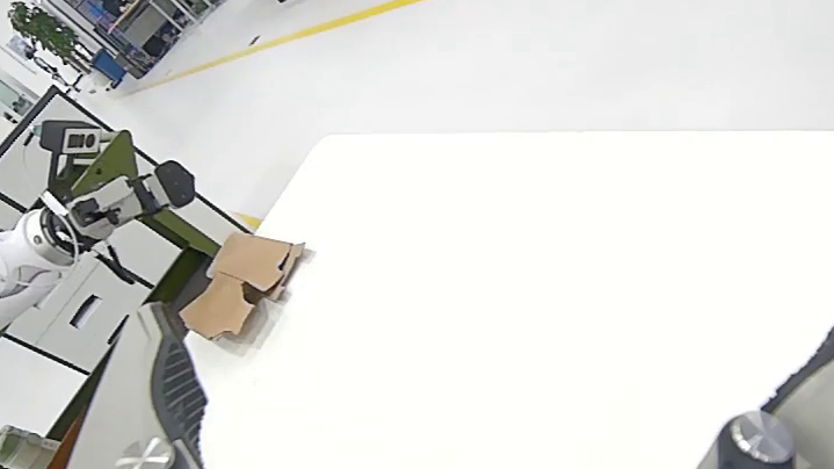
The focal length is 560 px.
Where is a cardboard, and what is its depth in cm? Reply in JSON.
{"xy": [253, 266], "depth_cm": 69.5}
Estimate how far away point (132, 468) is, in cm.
7.6
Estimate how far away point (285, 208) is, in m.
0.783
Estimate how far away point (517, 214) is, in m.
0.509
